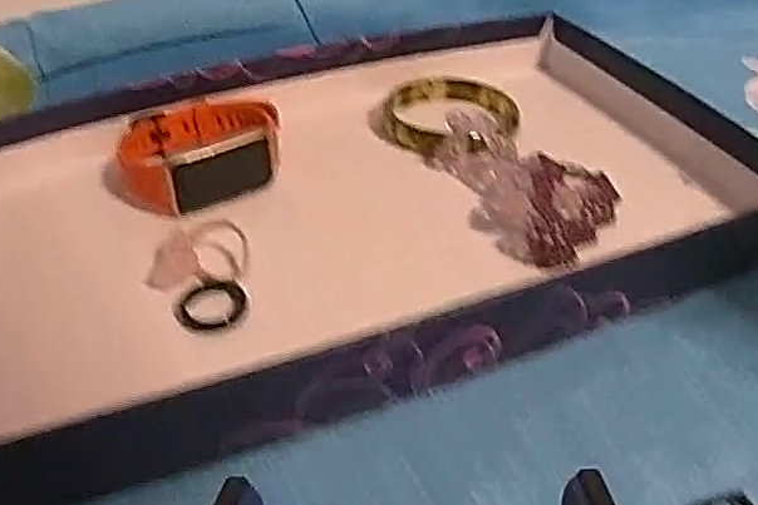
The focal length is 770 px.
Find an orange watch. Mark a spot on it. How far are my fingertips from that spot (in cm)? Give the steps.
Where the fingertips would meet: at (407, 497), depth: about 13.1 cm
Orange watch: at (203, 153), depth: about 27.6 cm
Ahead = object depth - fingertip depth = 27.6 - 13.1 = 14.5 cm
Right of the fingertips: about -7.6 cm
Down from the fingertips: about -8.8 cm
Total distance = sqrt(ahead^2 + right^2 + down^2) = sqrt(14.5^2 + (-7.6)^2 + (-8.8)^2) = 18.6 cm
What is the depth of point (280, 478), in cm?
19.7
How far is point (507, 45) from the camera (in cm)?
38.4
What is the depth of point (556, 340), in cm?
23.3
